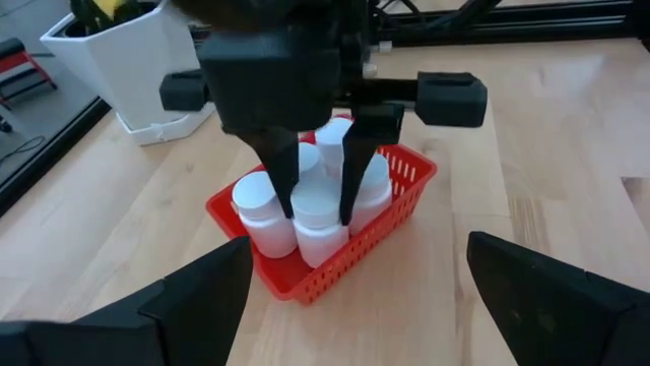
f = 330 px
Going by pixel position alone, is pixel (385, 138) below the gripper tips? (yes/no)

no

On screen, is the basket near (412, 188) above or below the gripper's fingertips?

above

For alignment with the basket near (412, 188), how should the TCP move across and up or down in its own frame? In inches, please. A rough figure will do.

2 in to the right; 1 in down

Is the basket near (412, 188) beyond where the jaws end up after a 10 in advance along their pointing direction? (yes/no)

no

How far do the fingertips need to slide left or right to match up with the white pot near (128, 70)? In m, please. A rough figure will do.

0.22 m to the left

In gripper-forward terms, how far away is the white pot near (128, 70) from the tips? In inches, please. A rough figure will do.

roughly 11 in

